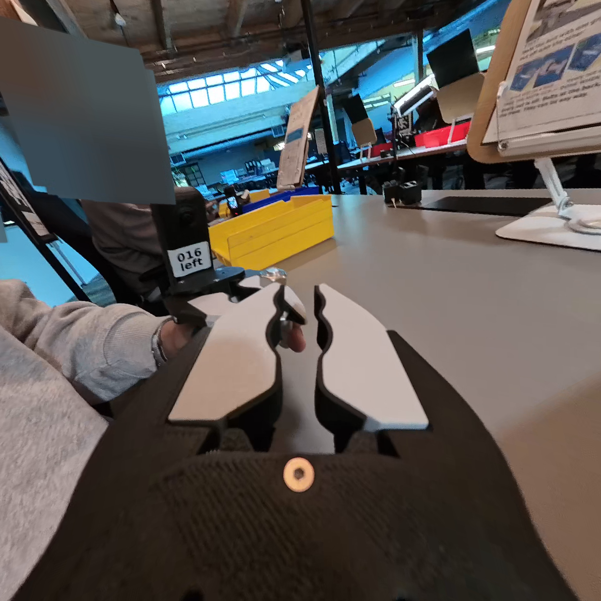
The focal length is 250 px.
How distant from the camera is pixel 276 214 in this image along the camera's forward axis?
0.773m

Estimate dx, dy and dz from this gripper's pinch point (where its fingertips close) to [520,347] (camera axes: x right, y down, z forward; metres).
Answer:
(0.205, 0.051, 0.089)

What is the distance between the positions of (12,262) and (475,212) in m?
4.801

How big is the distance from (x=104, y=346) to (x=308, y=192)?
35.32 inches

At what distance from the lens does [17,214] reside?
64.1 centimetres

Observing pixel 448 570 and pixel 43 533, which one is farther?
pixel 43 533

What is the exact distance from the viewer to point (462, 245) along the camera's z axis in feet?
1.433

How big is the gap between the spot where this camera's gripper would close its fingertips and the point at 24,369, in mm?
294

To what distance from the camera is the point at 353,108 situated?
8.157 ft

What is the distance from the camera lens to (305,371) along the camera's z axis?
282 mm

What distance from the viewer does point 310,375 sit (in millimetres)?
275

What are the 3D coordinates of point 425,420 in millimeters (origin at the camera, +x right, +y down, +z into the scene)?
(33, 31, 65)

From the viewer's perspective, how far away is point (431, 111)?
247.9cm

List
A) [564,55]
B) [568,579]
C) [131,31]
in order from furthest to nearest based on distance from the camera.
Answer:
[131,31]
[564,55]
[568,579]

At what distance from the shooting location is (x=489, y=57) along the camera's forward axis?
4.831 m

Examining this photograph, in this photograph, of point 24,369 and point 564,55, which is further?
point 564,55

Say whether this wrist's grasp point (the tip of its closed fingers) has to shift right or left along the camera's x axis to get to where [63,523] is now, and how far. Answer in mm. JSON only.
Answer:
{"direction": "left", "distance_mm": 43}

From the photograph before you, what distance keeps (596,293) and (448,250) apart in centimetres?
19.6

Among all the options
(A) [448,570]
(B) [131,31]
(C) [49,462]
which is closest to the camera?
(A) [448,570]

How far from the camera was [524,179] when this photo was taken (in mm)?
1600

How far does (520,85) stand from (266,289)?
0.480 metres

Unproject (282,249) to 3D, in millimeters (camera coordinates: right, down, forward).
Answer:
(-42, -121, 606)

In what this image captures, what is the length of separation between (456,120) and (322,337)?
2.384 meters

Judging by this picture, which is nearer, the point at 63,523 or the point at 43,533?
the point at 63,523

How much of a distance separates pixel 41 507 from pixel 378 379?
0.894 feet

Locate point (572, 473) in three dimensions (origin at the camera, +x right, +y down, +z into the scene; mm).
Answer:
(162, 103, 150)

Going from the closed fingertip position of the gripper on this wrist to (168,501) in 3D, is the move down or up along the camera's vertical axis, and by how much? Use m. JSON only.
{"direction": "down", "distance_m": 0.044}
